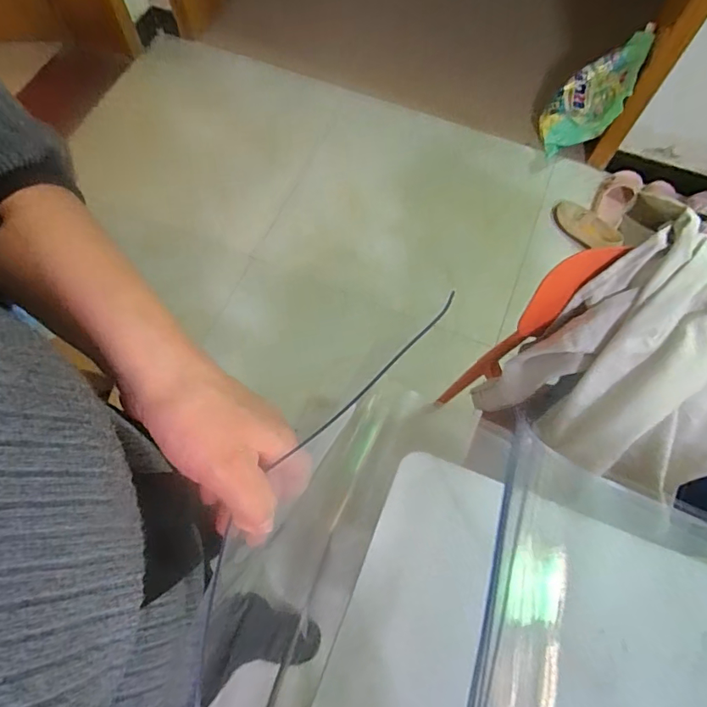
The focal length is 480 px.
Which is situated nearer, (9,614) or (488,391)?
(9,614)

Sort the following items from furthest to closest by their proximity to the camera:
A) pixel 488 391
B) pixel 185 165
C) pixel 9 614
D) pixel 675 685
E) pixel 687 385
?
pixel 185 165 > pixel 488 391 > pixel 687 385 > pixel 675 685 > pixel 9 614

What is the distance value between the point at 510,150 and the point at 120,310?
69.45 inches

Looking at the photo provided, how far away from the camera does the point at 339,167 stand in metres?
1.72

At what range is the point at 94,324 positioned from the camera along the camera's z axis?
0.754 ft

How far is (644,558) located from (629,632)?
79 millimetres

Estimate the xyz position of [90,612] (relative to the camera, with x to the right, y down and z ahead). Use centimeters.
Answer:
(-9.7, 9.6, 17.8)

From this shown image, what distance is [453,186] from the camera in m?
1.59

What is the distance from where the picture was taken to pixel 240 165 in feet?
5.78

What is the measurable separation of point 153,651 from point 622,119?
6.098ft

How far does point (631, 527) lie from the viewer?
0.54m

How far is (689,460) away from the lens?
0.68 metres

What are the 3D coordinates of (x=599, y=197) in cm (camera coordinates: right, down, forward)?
(83.1, -52.5, 162.9)

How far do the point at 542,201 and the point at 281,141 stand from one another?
0.95 meters

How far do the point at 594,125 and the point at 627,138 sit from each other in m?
0.15

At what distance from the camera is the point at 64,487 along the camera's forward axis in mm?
172

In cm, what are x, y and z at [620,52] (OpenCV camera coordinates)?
(82.7, -93.5, 149.8)

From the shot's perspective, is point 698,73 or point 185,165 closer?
point 698,73

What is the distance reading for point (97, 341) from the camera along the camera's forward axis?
23.1 cm

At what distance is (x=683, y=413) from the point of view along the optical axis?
67.0 centimetres

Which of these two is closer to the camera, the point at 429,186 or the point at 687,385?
the point at 687,385

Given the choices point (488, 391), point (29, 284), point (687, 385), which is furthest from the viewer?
point (488, 391)

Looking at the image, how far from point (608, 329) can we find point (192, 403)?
0.62 metres
